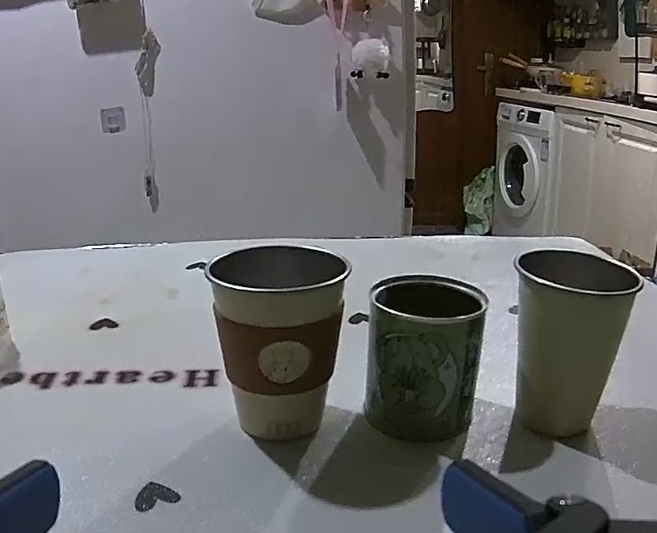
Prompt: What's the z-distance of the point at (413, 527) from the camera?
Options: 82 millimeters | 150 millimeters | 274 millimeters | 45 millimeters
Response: 274 millimeters

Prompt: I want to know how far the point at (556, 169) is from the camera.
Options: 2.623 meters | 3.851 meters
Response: 2.623 meters

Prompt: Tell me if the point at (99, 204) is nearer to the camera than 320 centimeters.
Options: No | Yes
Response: Yes

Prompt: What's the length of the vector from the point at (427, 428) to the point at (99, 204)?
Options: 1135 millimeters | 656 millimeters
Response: 1135 millimeters

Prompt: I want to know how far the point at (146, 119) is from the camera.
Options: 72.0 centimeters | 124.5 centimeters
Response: 124.5 centimeters

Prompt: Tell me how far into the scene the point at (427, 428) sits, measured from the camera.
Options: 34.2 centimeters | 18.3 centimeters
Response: 34.2 centimeters

